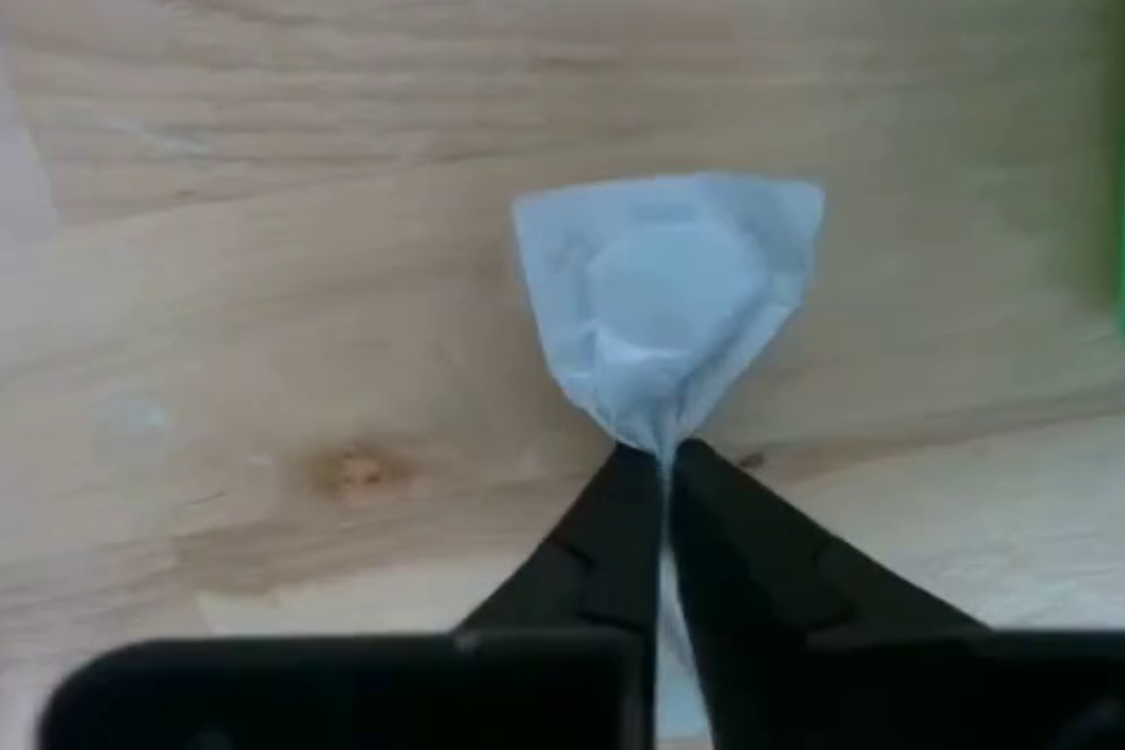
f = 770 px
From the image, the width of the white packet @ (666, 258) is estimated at 3.4 cm.
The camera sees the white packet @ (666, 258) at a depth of 9.6 cm.
